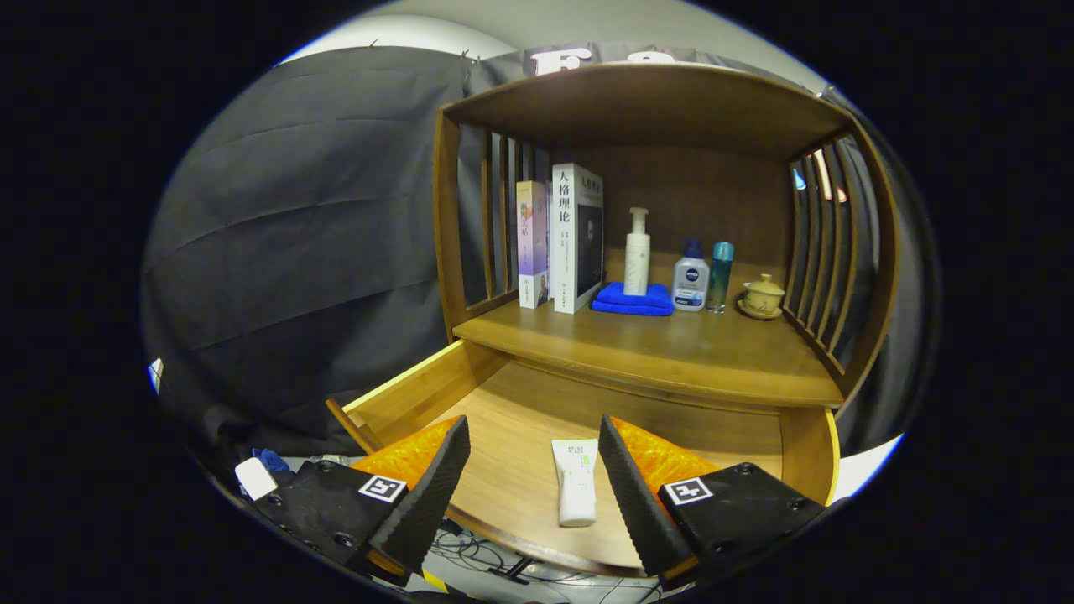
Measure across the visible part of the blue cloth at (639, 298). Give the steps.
True size ≈ 12.4 cm
Endpoints: (596, 297), (671, 300)
Size in the image = √((671 − 596)² + (300 − 297)²) = 75 px
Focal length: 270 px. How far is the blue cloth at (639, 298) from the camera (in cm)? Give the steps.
Distance = focal length × true size ÷ size in the image = 270 × 12.4 ÷ 75 = 44.6 cm
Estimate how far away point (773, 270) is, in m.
0.409
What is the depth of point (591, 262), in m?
0.488
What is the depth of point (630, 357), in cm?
29.8
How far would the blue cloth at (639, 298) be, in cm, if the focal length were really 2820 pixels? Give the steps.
Distance = focal length × true size ÷ size in the image = 2820 × 12.4 ÷ 75 = 466.2 cm
